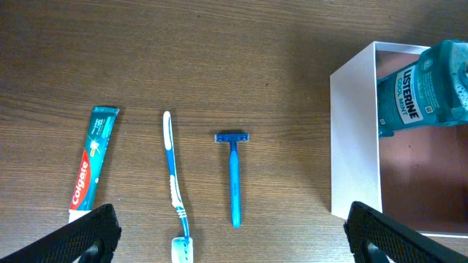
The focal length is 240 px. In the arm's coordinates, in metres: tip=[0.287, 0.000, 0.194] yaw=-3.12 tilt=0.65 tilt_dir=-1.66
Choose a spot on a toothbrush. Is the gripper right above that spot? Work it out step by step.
Toothbrush: pixel (183, 243)
Going straight down, the gripper lands at: (219, 190)
Gap right in the image ~ -0.040 m
Gap up in the image ~ -0.059 m
Image right, in the arm's axes = (cos(yaw), sin(yaw)) = (cos(-3.12), sin(-3.12)) = (-1.000, -0.022)
Image up, in the arm's axes = (-sin(yaw), cos(yaw)) = (0.022, -1.000)
Move = gap right * image right + gap up * image up = -0.040 * (-1.000, -0.022) + (-0.059) * (0.022, -1.000) = (0.039, 0.060) m
Target = tip + move = (0.287, 0.000) + (0.039, 0.060) = (0.326, 0.060) m
Distance to move = sqrt(0.039**2 + 0.060**2) = 0.072 m
Lined up (within 0.02 m)? 0.072 >= 0.02, so no
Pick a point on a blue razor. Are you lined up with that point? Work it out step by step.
Blue razor: pixel (231, 138)
Going straight down, the gripper lands at: (219, 190)
Gap right in the image ~ 0.013 m
Gap up in the image ~ 0.064 m
Image right, in the arm's axes = (cos(yaw), sin(yaw)) = (cos(-3.12), sin(-3.12)) = (-1.000, -0.022)
Image up, in the arm's axes = (-sin(yaw), cos(yaw)) = (0.022, -1.000)
Move = gap right * image right + gap up * image up = 0.013 * (-1.000, -0.022) + 0.064 * (0.022, -1.000) = (-0.012, -0.064) m
Target = tip + move = (0.287, 0.000) + (-0.012, -0.064) = (0.275, -0.064) m
Distance to move = sqrt((-0.012)**2 + (-0.064)**2) = 0.065 m
Lined up (within 0.02 m)? 0.065 >= 0.02, so no
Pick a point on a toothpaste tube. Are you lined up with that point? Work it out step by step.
Toothpaste tube: pixel (103, 113)
Going straight down, the gripper lands at: (219, 190)
Gap right in the image ~ -0.144 m
Gap up in the image ~ 0.091 m
Image right, in the arm's axes = (cos(yaw), sin(yaw)) = (cos(-3.12), sin(-3.12)) = (-1.000, -0.022)
Image up, in the arm's axes = (-sin(yaw), cos(yaw)) = (0.022, -1.000)
Move = gap right * image right + gap up * image up = -0.144 * (-1.000, -0.022) + 0.091 * (0.022, -1.000) = (0.146, -0.088) m
Target = tip + move = (0.287, 0.000) + (0.146, -0.088) = (0.433, -0.088) m
Distance to move = sqrt(0.146**2 + (-0.088)**2) = 0.170 m
Lined up (within 0.02 m)? 0.170 >= 0.02, so no
